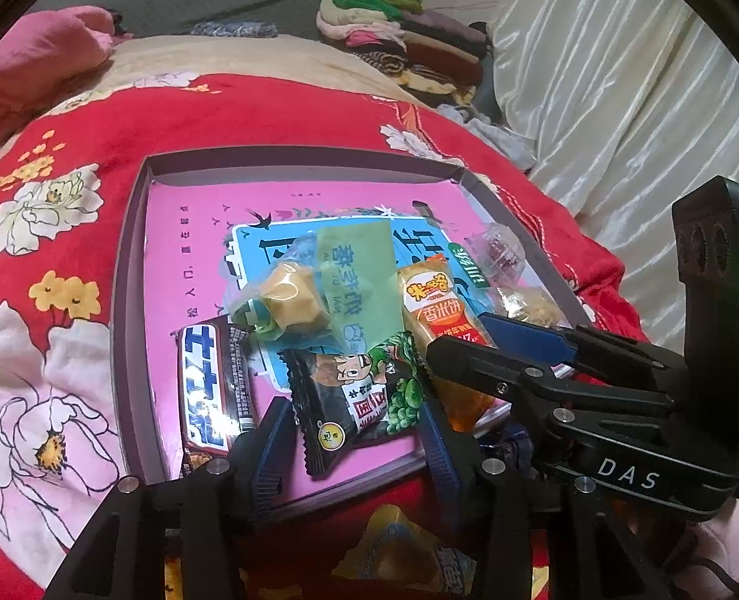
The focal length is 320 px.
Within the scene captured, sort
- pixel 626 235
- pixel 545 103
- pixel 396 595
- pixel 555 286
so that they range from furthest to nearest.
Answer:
pixel 545 103, pixel 626 235, pixel 555 286, pixel 396 595

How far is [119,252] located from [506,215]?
0.30m

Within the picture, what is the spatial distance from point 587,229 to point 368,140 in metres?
1.45

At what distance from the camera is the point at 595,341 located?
131 millimetres

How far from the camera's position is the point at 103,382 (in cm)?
10.0

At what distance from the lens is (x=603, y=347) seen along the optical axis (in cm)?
12.6

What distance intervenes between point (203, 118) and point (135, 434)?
0.33 m

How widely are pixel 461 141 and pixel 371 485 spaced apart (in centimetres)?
54.8

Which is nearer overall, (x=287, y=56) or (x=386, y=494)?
(x=386, y=494)

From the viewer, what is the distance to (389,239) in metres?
0.16

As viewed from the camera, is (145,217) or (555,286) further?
(555,286)

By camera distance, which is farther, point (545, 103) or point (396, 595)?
point (545, 103)

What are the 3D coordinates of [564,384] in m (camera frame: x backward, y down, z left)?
(-0.088, 0.027, -0.065)

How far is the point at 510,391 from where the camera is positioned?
0.342 ft

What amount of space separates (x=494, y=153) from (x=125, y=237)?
0.58 meters

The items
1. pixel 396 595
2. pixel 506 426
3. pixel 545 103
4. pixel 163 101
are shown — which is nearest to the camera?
pixel 396 595

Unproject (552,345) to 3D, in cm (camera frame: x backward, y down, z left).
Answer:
(-14.3, 2.2, -9.5)

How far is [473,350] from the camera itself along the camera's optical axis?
122mm

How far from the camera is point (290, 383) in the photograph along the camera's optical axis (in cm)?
11.9

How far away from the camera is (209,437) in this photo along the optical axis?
0.10 meters

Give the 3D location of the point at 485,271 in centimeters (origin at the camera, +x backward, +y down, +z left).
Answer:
(-22.2, -2.2, -8.5)

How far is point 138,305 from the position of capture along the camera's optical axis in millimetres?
125

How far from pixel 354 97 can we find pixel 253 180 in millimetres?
383
